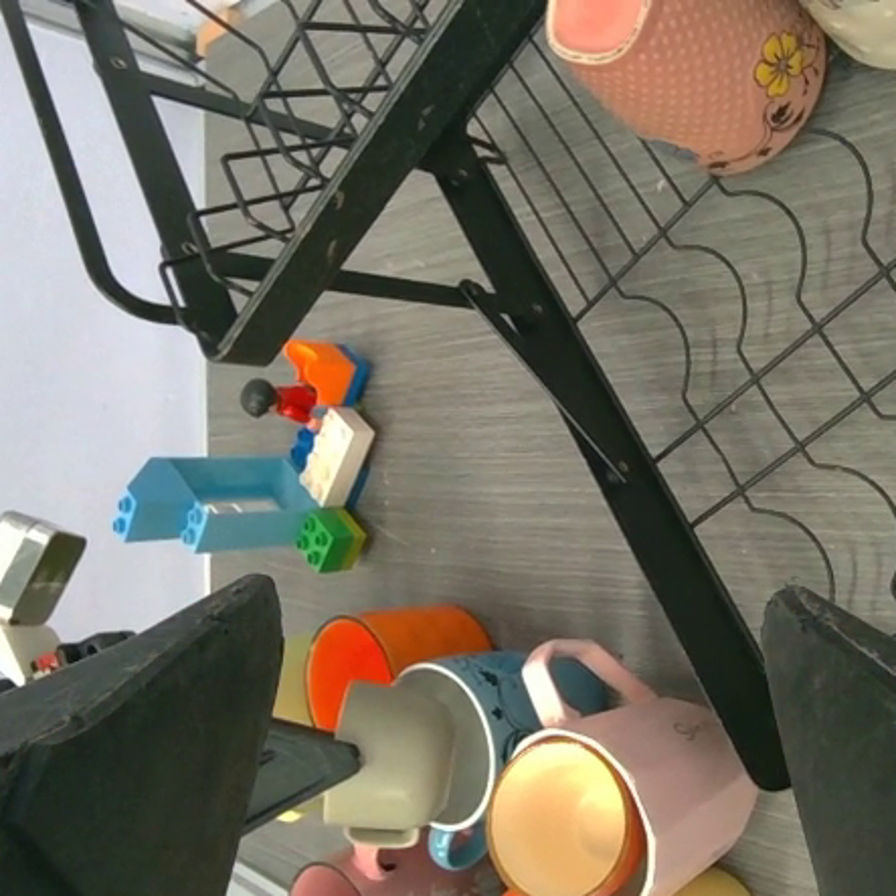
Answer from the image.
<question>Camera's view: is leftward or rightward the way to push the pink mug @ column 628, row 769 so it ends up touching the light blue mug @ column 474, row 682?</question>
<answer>leftward</answer>
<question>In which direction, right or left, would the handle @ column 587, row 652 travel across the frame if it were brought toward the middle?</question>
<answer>left</answer>
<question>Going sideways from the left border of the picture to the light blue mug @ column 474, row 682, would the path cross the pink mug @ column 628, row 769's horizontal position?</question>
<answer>no</answer>
